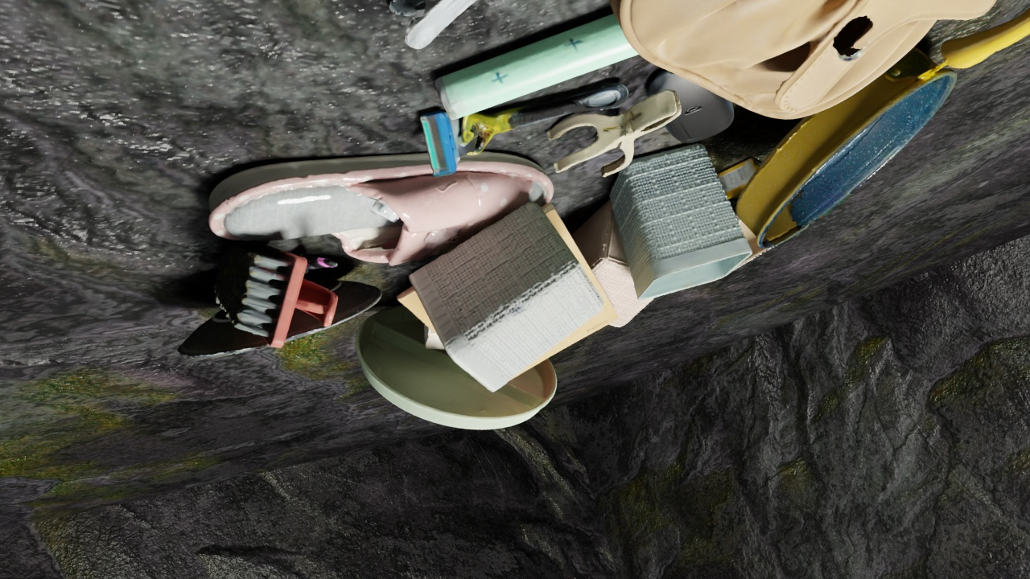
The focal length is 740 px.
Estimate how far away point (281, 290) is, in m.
0.523
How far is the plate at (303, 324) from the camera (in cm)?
65.3
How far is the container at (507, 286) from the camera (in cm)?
57.4
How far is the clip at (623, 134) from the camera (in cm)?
52.6
